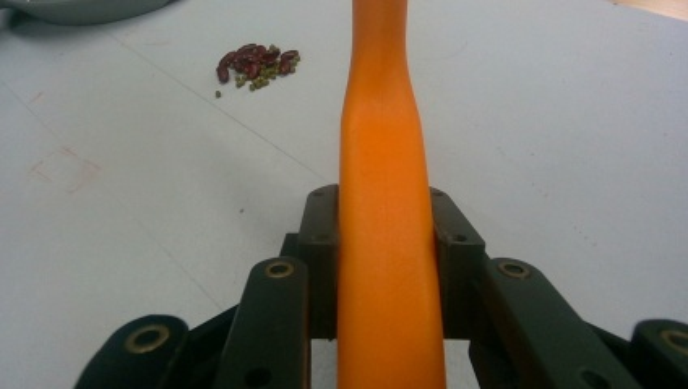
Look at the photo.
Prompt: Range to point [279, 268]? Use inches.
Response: Point [279, 268] sits about 2.9 in away.

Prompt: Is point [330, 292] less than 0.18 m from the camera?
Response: Yes

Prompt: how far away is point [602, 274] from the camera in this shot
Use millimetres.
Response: It's about 177 mm away.

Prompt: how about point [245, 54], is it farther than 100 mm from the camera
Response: Yes

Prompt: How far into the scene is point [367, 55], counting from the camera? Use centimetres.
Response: Approximately 11.2 cm.

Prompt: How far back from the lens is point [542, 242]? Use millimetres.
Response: Estimated at 188 mm.

